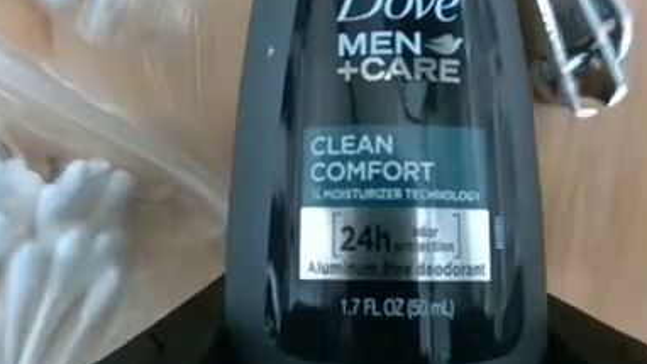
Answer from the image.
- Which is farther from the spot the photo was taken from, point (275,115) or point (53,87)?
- Point (53,87).
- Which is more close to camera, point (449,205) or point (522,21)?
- Point (449,205).
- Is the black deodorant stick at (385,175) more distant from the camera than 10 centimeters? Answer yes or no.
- No.
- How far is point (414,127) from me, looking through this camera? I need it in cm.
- 6.5 centimeters.
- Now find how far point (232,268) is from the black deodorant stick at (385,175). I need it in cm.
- 2.5 centimeters.
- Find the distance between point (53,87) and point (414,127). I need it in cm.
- 6.7 centimeters.
